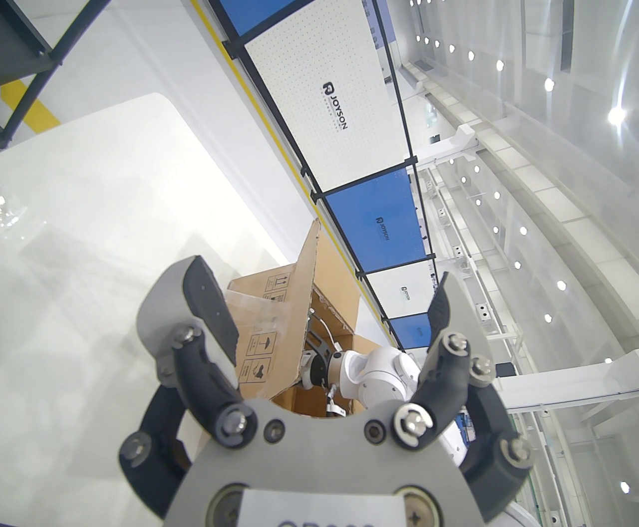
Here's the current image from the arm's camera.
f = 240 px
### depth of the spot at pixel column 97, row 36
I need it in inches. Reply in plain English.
The z-distance from the camera to the spot at pixel column 97, row 36 is 36.7 in.

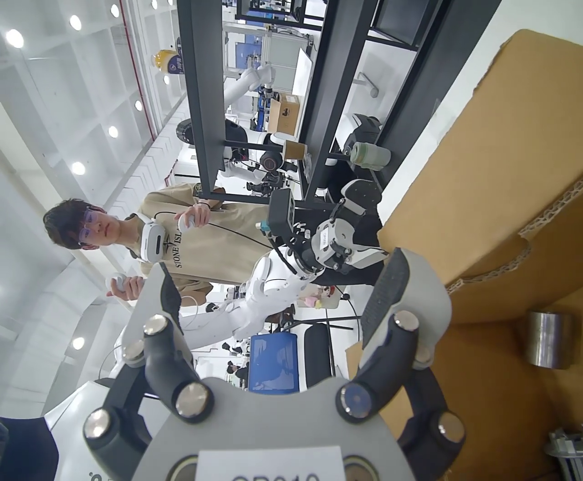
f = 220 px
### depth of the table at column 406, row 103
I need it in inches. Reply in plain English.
The z-distance from the camera to the table at column 406, row 103 is 30.7 in.

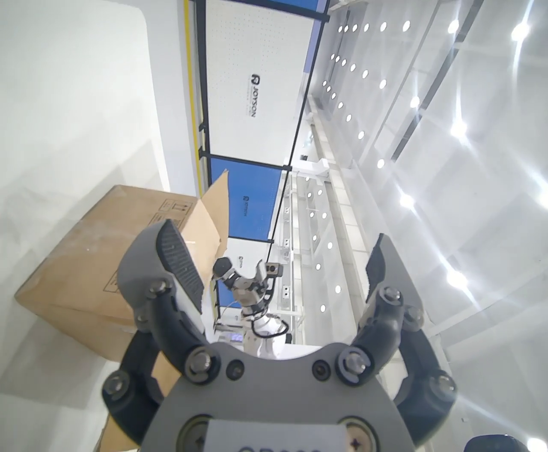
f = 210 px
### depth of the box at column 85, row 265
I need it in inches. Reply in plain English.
The z-distance from the camera to the box at column 85, row 265 is 10.0 in.

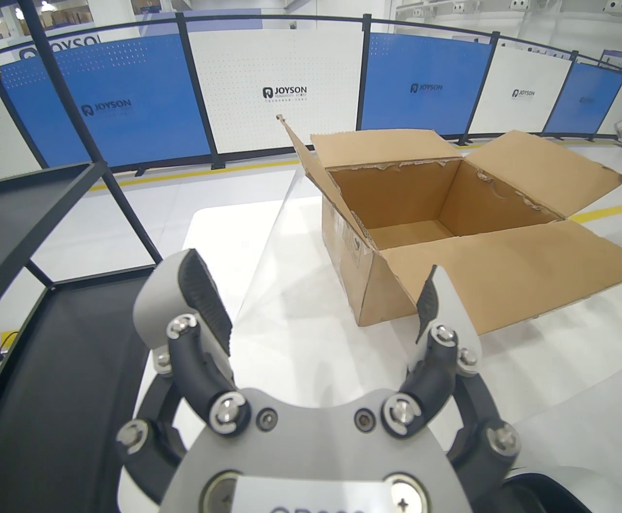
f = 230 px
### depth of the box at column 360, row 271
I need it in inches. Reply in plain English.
The z-distance from the camera to the box at column 360, row 271 is 12.0 in.

